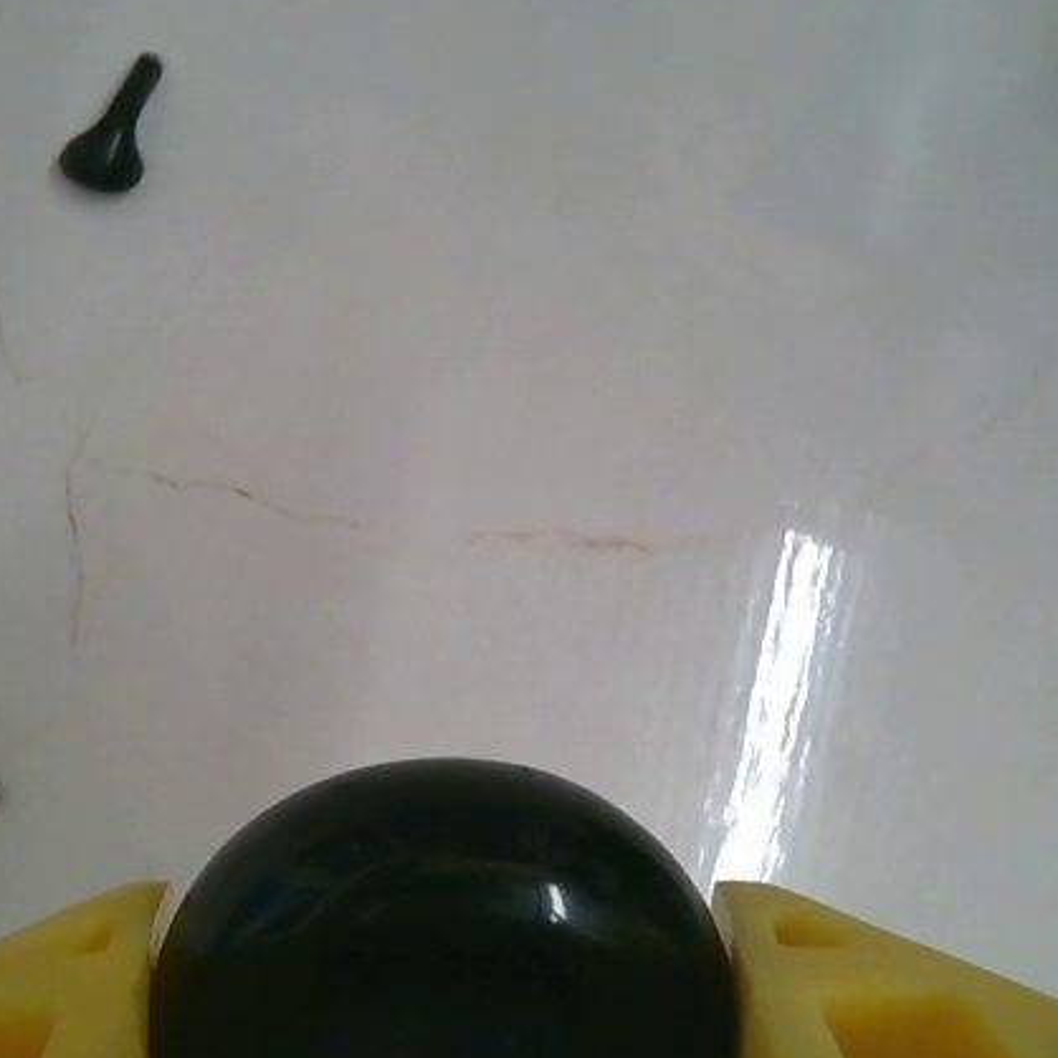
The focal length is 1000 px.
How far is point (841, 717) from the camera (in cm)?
20.5
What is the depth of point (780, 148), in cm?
21.8
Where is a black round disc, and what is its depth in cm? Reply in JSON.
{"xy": [444, 973], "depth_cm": 7.4}
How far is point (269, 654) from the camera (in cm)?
19.9
